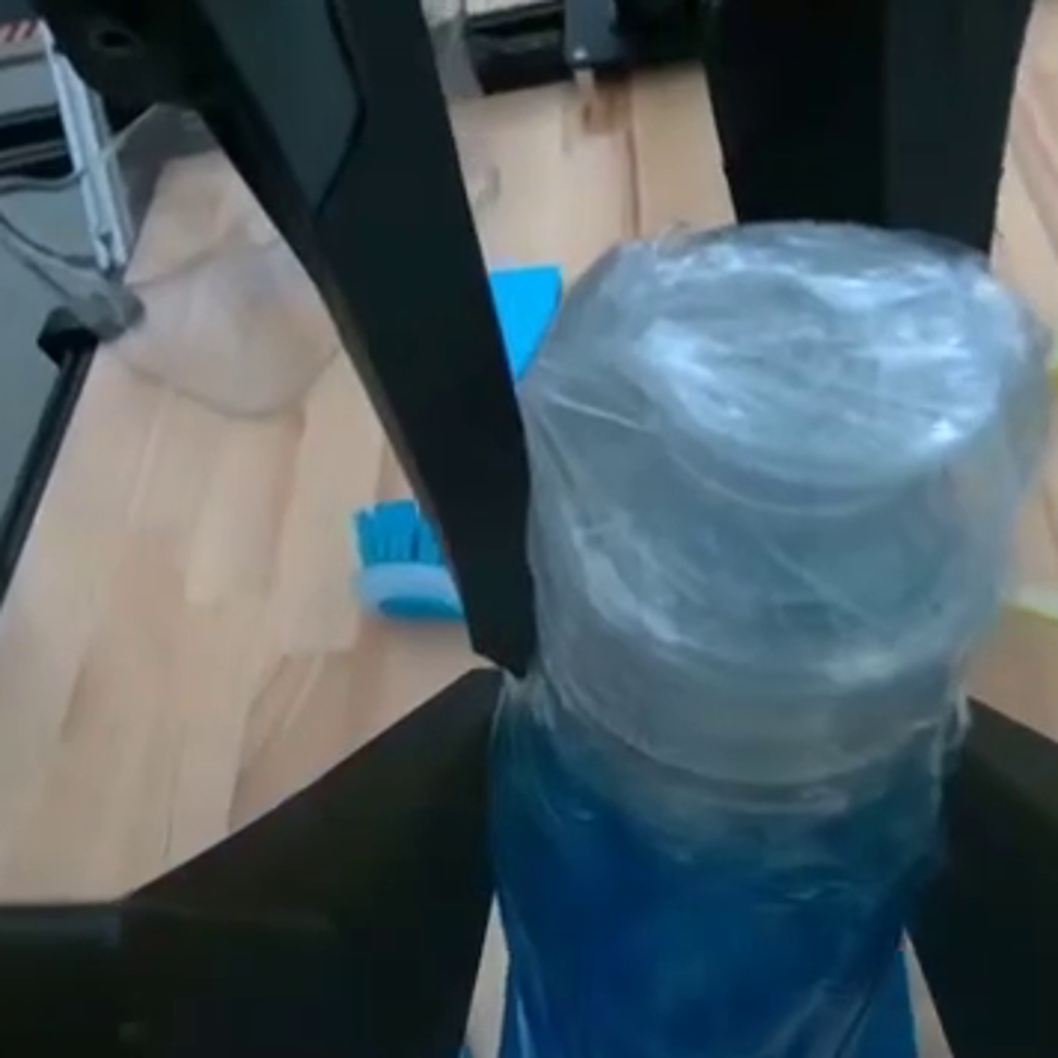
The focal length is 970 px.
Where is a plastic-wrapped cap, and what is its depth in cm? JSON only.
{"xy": [783, 387], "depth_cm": 7.1}
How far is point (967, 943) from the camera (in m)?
0.083
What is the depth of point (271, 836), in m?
0.065
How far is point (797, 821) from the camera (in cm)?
7.8
